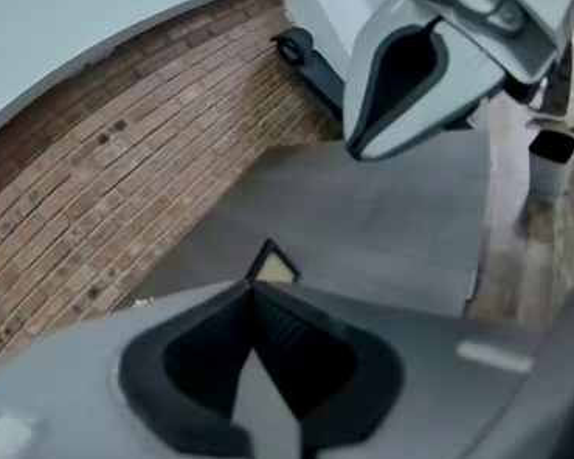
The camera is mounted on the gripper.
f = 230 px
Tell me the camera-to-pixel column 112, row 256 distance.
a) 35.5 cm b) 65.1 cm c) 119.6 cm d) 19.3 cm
b) 65.1 cm
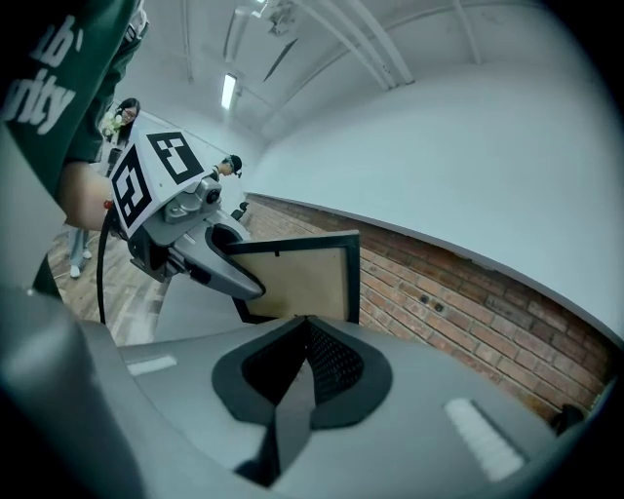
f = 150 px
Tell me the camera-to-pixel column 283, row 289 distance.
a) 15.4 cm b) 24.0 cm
a) 15.4 cm
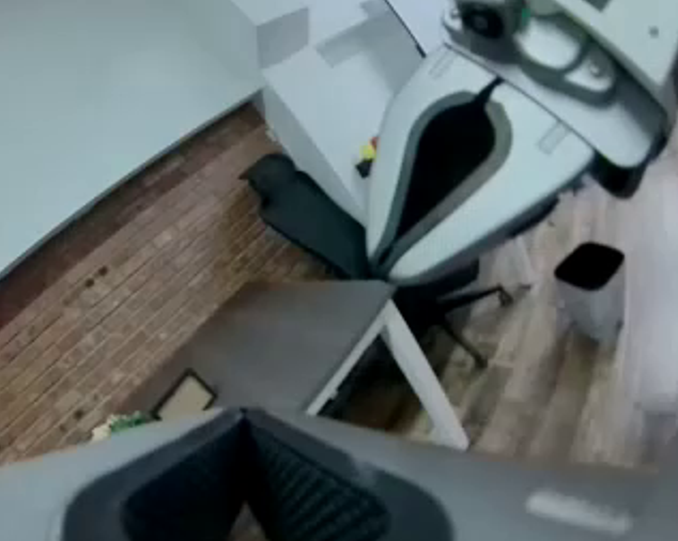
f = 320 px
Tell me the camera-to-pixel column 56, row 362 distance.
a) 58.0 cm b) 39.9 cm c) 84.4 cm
c) 84.4 cm
